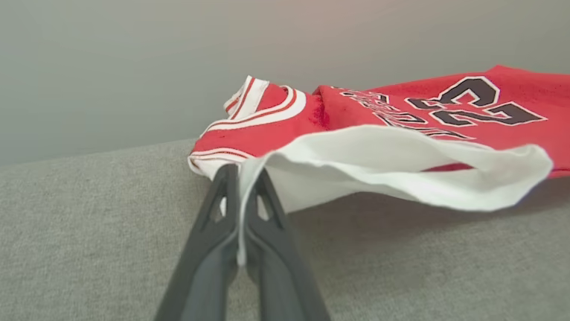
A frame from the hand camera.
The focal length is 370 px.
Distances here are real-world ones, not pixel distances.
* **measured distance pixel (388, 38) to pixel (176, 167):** 37.1 cm
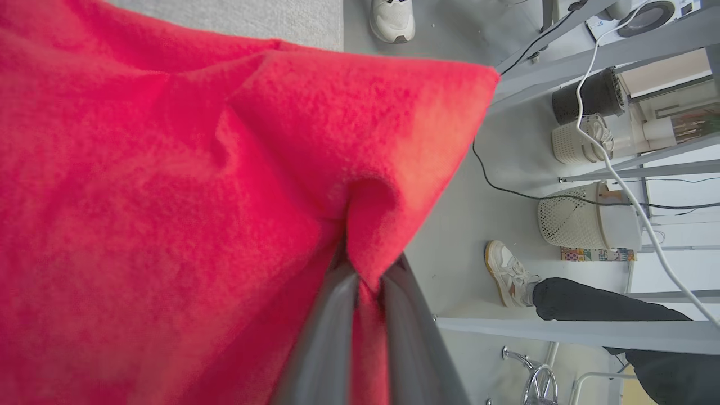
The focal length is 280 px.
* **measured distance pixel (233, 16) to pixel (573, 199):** 130.8 cm
